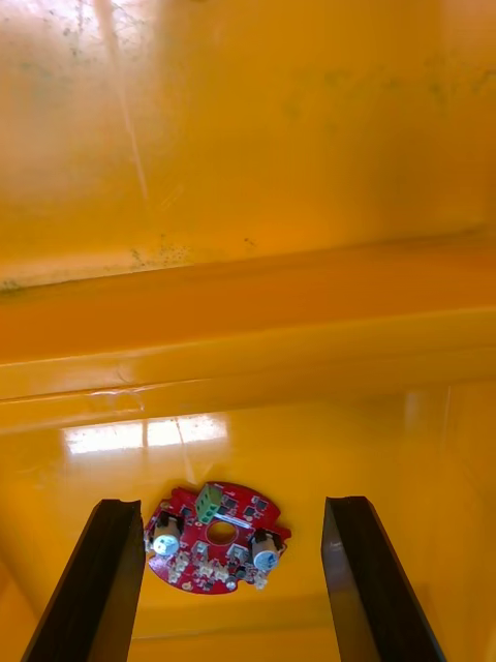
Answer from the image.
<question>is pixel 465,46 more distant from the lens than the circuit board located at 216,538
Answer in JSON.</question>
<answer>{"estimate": false}</answer>
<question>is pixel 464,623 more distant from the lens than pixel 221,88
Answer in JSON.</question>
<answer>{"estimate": true}</answer>
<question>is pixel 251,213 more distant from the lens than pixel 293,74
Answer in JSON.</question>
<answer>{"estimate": true}</answer>
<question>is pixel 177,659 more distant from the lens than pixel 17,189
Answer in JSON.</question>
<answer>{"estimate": true}</answer>
